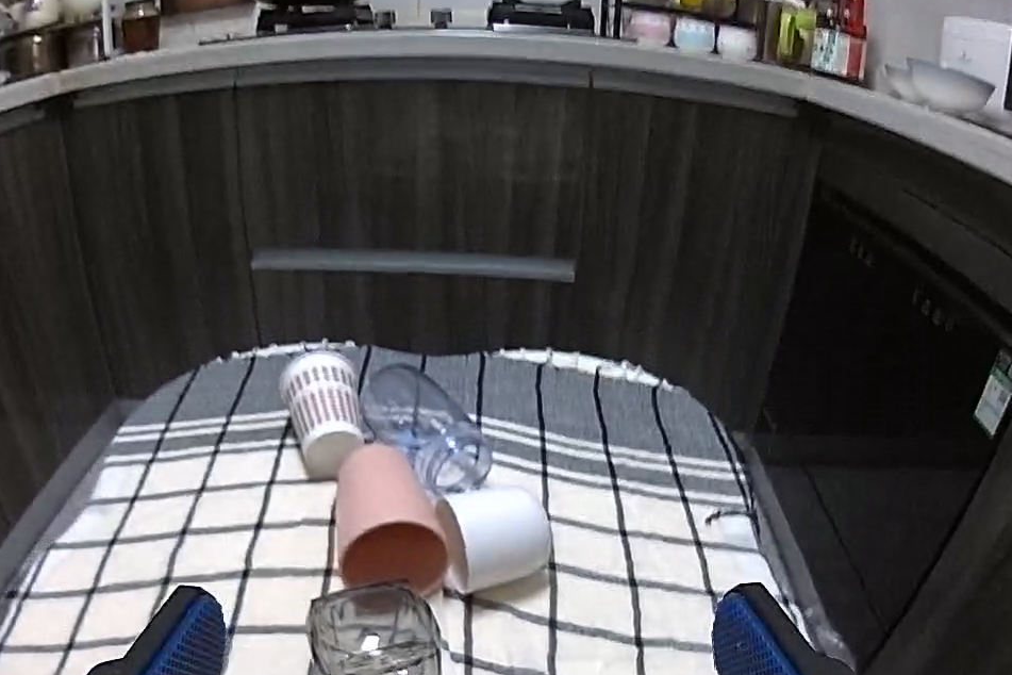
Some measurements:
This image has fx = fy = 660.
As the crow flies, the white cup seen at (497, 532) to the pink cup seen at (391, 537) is seven centimetres.
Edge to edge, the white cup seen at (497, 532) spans seven centimetres.
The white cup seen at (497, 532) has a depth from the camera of forty-three centimetres.
